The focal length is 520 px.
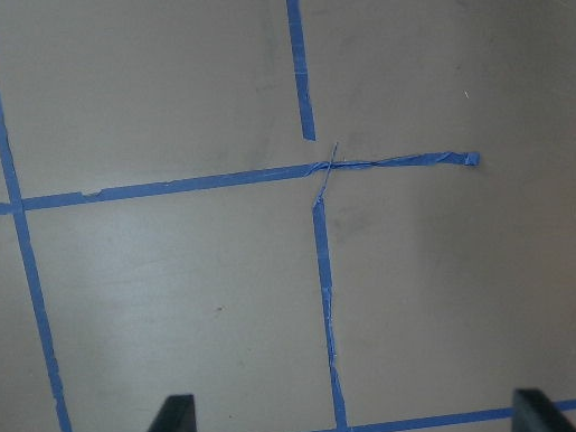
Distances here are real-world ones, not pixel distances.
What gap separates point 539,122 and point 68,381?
459 mm

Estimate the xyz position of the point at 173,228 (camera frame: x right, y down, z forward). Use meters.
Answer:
(-0.095, 0.011, 0.437)

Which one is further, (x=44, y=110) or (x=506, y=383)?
(x=506, y=383)

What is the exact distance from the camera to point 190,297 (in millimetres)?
449

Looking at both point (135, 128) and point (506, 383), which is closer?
point (135, 128)

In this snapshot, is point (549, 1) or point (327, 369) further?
point (327, 369)

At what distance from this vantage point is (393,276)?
1.443 feet

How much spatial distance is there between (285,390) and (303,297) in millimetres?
88

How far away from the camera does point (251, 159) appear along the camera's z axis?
1.390ft

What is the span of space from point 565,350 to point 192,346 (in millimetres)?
330

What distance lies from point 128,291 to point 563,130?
15.23 inches

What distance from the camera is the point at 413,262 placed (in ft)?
1.432

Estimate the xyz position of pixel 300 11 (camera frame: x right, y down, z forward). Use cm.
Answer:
(1.0, -15.8, 39.9)

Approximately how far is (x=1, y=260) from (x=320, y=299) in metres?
0.270

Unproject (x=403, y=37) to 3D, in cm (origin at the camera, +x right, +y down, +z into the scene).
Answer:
(9.0, -14.0, 40.0)

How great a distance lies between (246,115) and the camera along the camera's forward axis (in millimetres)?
417

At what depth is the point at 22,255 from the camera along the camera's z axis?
0.445 meters

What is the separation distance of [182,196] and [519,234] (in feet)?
0.933

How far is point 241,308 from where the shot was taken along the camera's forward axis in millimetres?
450

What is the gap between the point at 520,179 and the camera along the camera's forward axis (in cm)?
41.9

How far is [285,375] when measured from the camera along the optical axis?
1.511 ft
